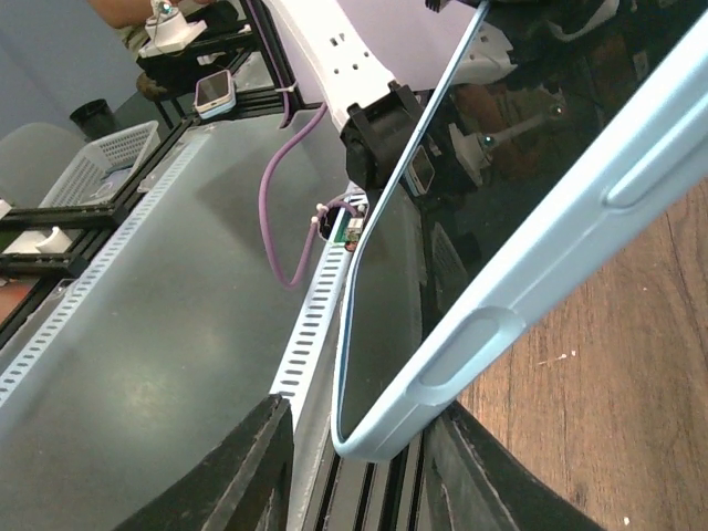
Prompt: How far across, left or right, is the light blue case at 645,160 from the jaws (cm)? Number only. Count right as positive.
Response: +3.4

